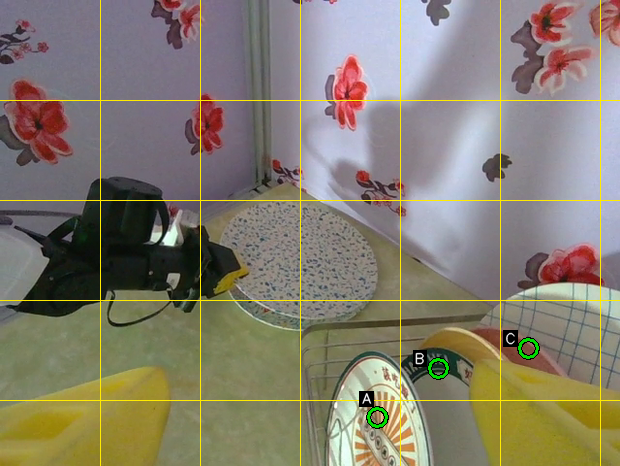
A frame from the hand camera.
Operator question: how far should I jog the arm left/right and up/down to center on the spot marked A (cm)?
Correction is 6.0 cm to the right and 23.8 cm down.
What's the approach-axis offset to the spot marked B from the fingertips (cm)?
21.7 cm ahead.
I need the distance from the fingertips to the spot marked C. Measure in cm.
The fingertips are 29.7 cm from the spot marked C.
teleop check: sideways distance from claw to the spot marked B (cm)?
12.4 cm to the right, more or less.
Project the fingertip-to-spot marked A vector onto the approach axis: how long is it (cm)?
18.3 cm from the fingertips.
